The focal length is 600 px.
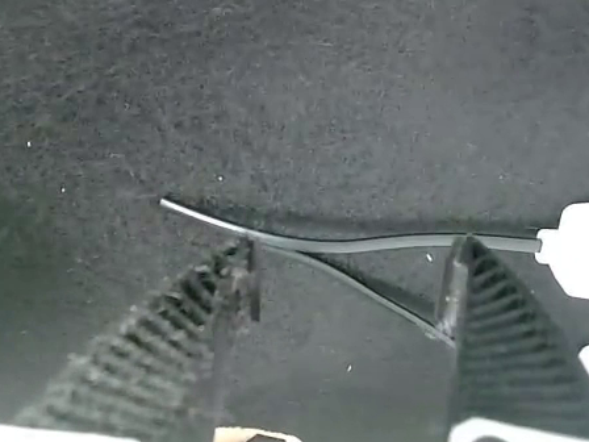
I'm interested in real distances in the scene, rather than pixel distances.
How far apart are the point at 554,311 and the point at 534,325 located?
140 millimetres

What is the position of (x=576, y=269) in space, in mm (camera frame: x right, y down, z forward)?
(101, 17, 216)

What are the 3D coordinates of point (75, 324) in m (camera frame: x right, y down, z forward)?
(-0.085, 0.040, 0.238)

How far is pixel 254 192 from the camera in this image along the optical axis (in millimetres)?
206

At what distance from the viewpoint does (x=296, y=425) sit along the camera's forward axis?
0.856 feet

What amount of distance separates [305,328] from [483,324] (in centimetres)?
13.8

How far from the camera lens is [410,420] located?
0.844 ft

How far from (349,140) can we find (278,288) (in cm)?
6.5

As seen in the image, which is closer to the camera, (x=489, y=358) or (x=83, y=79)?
(x=489, y=358)

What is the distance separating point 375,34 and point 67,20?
0.307 ft

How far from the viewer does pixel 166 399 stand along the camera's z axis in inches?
3.48

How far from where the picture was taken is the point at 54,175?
206mm

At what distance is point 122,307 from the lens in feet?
0.77

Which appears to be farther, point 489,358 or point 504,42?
point 504,42

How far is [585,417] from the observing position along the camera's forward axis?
0.08 meters

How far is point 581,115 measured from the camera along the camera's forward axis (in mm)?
187

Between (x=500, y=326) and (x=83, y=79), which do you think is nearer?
(x=500, y=326)

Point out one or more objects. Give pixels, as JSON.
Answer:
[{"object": "thin black cable", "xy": [322, 244]}]
